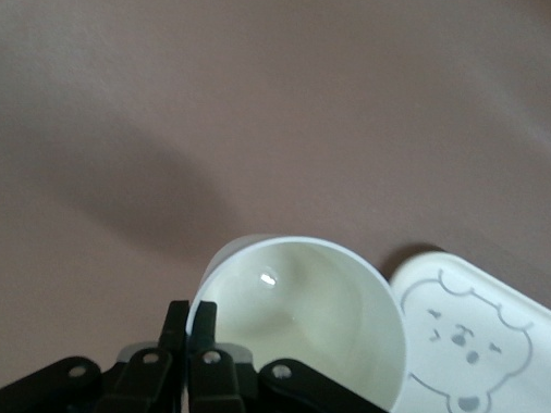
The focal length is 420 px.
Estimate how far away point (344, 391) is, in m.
0.102
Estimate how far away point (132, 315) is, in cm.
31.5
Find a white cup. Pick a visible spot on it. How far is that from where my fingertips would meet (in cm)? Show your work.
Where the fingertips would meet: at (191, 341), depth: about 16.4 cm
White cup: at (303, 299), depth: about 20.0 cm
Ahead = object depth - fingertip depth = 20.0 - 16.4 = 3.6 cm
Right of the fingertips: about 5.1 cm
Down from the fingertips: about -0.6 cm
Total distance = sqrt(ahead^2 + right^2 + down^2) = sqrt(3.6^2 + 5.1^2 + (-0.6)^2) = 6.3 cm
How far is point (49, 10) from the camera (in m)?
0.308
